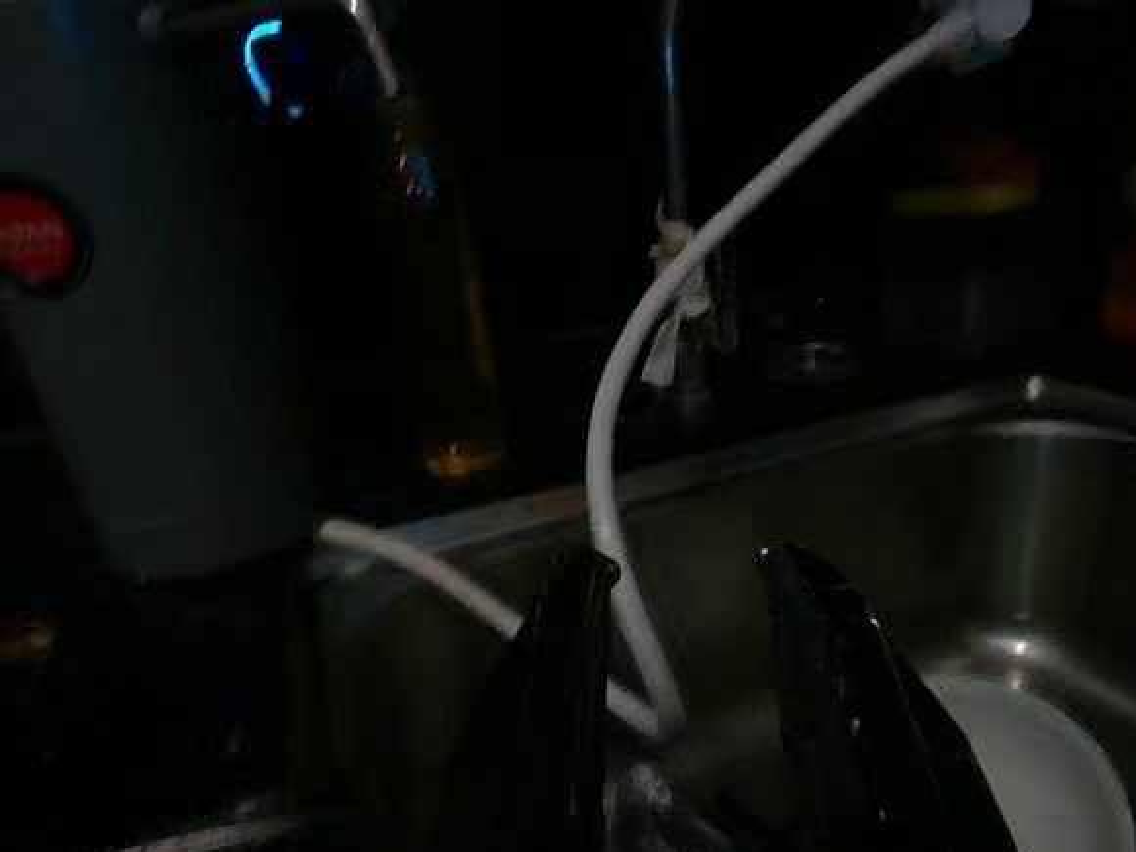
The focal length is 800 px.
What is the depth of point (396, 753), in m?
0.379
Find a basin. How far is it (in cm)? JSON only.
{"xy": [1042, 533], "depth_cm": 54.4}
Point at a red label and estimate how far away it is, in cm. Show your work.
Position in the image: (36, 234)
Endpoints: (39, 196), (39, 286)
Apparent size = 286 - 196 = 90 px
Real size ≈ 3.4 cm
Depth = focal length × real size / apparent size = 800 × 3.4 / 90 = 30.2 cm
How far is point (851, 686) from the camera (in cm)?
7.6
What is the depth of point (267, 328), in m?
0.365
